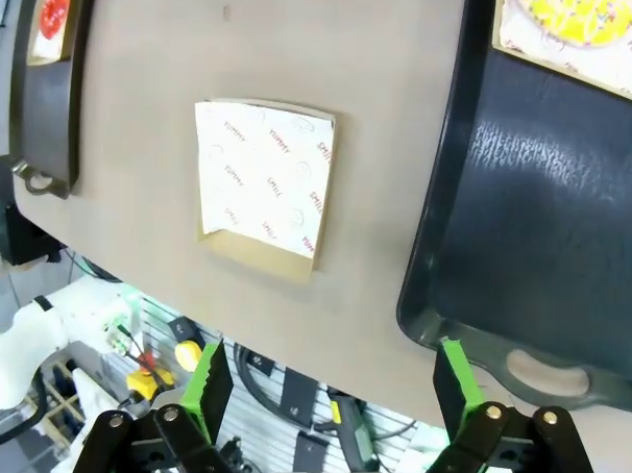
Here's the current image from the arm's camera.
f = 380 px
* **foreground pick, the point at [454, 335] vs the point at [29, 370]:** the point at [454, 335]
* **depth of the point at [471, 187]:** 10.4 inches
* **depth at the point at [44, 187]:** 20.8 inches
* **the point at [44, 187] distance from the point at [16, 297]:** 152.7 inches
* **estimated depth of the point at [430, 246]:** 11.1 inches
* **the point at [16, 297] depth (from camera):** 123.4 inches
